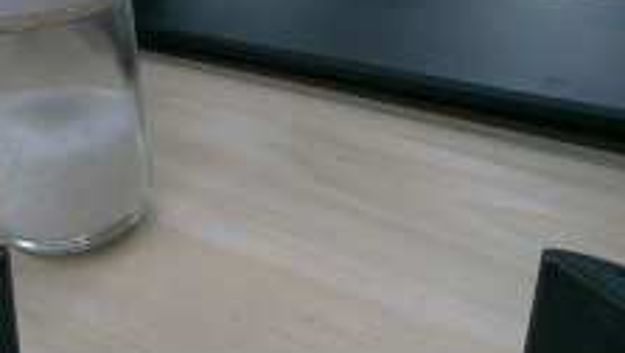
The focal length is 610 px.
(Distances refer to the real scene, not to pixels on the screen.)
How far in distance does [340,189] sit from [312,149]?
3.0cm

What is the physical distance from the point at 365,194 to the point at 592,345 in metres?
0.148

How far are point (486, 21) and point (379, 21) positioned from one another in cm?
5.8

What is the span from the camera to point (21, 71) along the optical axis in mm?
151

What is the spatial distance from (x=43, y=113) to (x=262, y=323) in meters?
0.085

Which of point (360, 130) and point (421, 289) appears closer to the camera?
point (421, 289)

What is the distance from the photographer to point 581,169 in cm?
25.7

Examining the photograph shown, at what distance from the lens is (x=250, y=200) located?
0.226 metres

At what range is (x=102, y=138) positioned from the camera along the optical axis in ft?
0.565

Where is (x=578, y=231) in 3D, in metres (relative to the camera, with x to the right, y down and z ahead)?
(0.088, 0.019, 0.222)

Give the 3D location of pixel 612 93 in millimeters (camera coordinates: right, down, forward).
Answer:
(127, -34, 291)

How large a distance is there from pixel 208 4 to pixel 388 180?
0.207 metres

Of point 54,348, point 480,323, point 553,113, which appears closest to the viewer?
point 54,348

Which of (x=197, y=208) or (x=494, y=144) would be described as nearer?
(x=197, y=208)

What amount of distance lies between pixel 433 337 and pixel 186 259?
0.261 feet

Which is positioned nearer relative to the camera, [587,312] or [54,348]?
[587,312]

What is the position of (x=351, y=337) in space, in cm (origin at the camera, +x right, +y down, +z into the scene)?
(1.1, 4.6, 17.3)

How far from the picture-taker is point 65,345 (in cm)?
16.0

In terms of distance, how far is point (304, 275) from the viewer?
19.2 centimetres

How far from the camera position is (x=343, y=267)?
0.197 metres

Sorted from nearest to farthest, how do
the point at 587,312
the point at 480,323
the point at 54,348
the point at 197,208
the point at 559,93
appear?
the point at 587,312
the point at 54,348
the point at 480,323
the point at 197,208
the point at 559,93

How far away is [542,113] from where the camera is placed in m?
0.269

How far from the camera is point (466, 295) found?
0.191 metres
